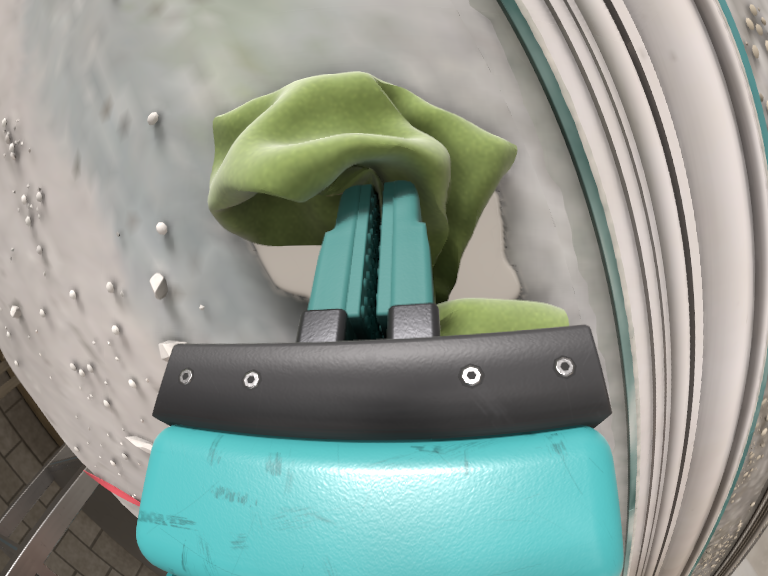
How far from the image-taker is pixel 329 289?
0.289 ft

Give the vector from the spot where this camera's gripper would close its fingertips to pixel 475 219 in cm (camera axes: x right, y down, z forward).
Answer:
(3.4, -0.3, 0.2)

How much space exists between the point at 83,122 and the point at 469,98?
0.195 metres

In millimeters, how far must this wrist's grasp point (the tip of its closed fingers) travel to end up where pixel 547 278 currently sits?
77

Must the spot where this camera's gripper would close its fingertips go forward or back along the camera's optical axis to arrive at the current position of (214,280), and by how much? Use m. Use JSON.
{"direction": "forward", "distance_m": 0.028}

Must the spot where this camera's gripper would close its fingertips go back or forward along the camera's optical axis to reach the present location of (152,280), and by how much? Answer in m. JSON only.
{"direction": "forward", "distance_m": 0.025}

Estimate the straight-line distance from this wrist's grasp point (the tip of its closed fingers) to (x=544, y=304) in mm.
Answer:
70

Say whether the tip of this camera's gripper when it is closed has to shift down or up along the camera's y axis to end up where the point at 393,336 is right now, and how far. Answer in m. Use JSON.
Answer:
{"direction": "down", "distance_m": 0.034}

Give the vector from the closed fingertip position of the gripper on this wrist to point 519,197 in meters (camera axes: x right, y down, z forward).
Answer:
(0.055, -0.014, 0.008)

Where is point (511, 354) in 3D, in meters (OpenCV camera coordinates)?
(0.024, 0.012, 0.063)

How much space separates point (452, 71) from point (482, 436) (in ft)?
0.420

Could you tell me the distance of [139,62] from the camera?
12.1 centimetres

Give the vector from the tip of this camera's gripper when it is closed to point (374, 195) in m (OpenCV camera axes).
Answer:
(-0.004, -0.007, -0.013)

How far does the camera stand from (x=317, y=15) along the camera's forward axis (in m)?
0.115

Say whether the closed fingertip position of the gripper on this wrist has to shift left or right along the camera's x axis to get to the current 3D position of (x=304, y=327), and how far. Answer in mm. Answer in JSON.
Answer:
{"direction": "left", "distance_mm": 19}

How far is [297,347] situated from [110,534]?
3.582 ft

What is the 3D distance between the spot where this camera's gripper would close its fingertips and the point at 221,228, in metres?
0.077

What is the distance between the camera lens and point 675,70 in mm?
94

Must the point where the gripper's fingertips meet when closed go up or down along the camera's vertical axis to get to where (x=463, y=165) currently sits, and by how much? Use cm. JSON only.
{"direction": "up", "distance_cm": 2.1}

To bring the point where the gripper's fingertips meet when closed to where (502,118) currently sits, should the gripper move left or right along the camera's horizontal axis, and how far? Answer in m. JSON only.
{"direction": "right", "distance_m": 0.046}
